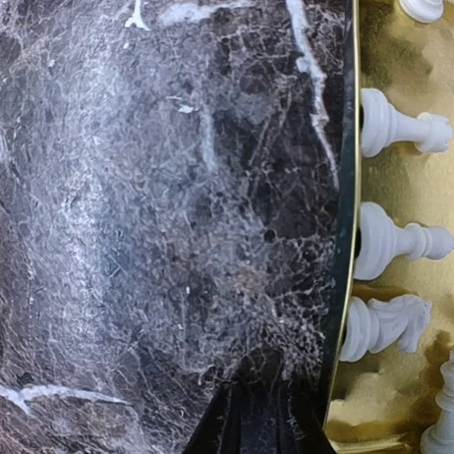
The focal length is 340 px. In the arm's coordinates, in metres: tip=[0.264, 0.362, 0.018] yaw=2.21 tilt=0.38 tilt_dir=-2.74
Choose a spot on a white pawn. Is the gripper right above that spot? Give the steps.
White pawn: pixel (385, 241)
Going straight down, the gripper lands at: (257, 388)
Gap right in the image ≈ 0.030 m
Gap up in the image ≈ 0.049 m
Image right, in the arm's axes = (cos(yaw), sin(yaw)) = (cos(2.21), sin(2.21)) = (-0.597, 0.803)
Image up, in the arm's axes = (-sin(yaw), cos(yaw)) = (-0.803, -0.597)
Move = gap right · image right + gap up · image up = 0.030 · (-0.597, 0.803) + 0.049 · (-0.803, -0.597) = (-0.057, -0.005) m
Target = tip + move = (0.264, 0.362) + (-0.057, -0.005) = (0.207, 0.357) m
Length of the move = √((-0.057)² + (-0.005)²) = 0.057 m
Lined up (within 0.02 m)? 0.057 ≥ 0.02, so no
